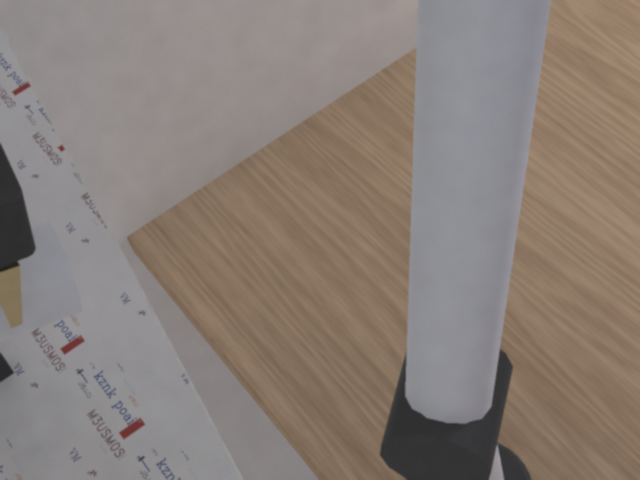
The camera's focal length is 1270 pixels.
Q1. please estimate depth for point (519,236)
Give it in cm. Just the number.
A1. 117.2

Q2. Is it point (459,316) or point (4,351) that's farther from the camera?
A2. point (4,351)

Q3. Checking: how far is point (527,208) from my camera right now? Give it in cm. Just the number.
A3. 119.0

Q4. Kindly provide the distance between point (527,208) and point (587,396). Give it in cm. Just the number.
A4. 21.1

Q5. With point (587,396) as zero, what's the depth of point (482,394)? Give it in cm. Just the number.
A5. -23.3

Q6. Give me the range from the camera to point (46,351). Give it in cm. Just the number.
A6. 213.4

